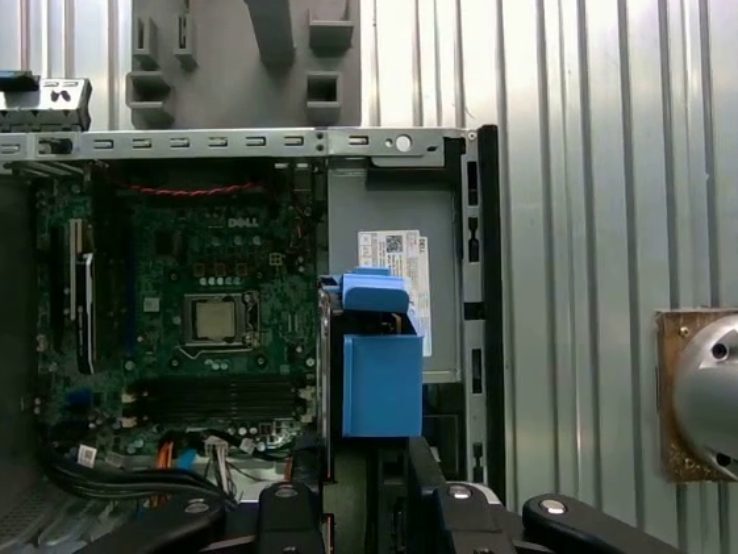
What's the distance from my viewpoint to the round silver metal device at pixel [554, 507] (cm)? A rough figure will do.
10
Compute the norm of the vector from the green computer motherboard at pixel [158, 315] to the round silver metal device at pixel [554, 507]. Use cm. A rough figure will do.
40
